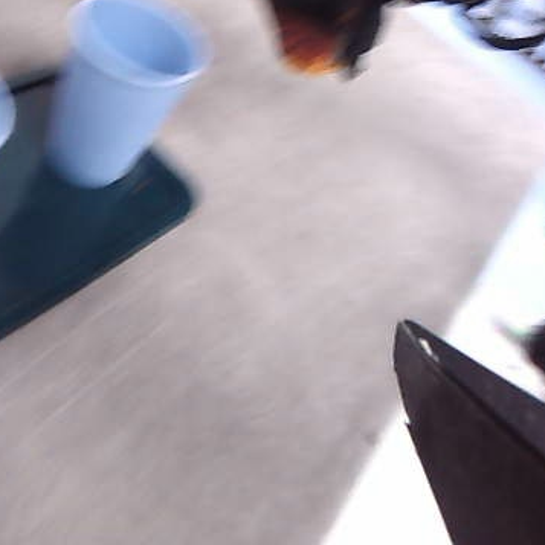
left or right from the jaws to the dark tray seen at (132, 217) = left
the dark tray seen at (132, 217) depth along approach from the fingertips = 343 millimeters
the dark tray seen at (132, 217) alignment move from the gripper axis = left: 41 millimeters, then down: 125 millimeters
